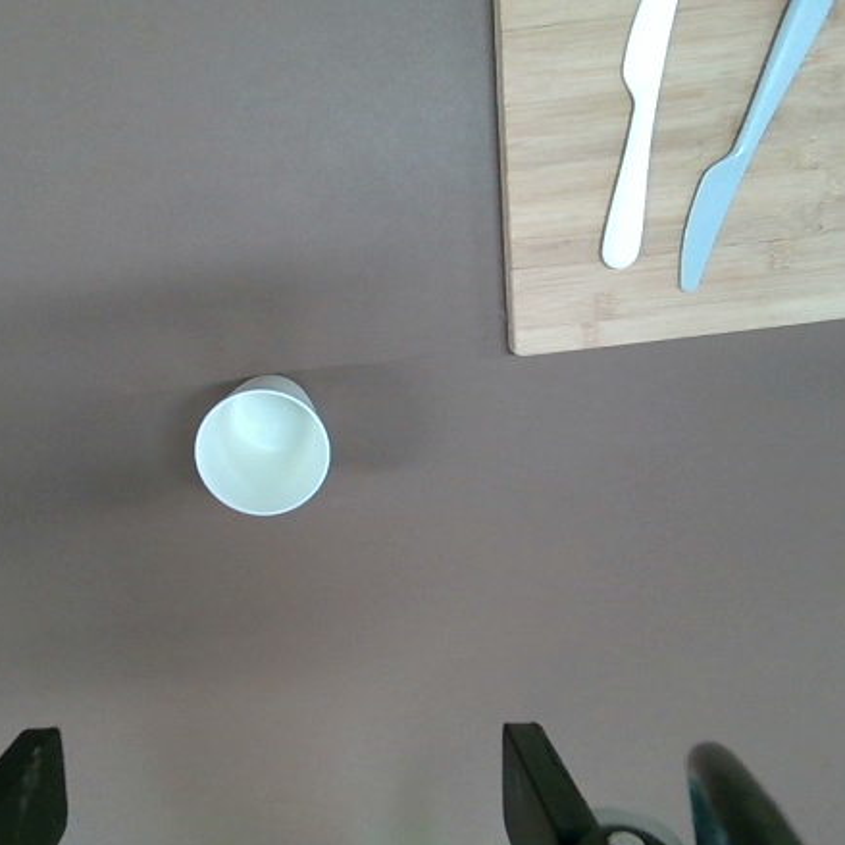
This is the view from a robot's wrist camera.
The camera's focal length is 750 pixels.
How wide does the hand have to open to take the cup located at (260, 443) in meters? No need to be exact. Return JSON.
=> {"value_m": 0.08}
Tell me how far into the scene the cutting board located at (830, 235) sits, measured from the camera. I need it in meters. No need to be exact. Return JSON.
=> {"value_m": 0.46}
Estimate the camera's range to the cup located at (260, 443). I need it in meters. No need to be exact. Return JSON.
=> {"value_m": 0.50}
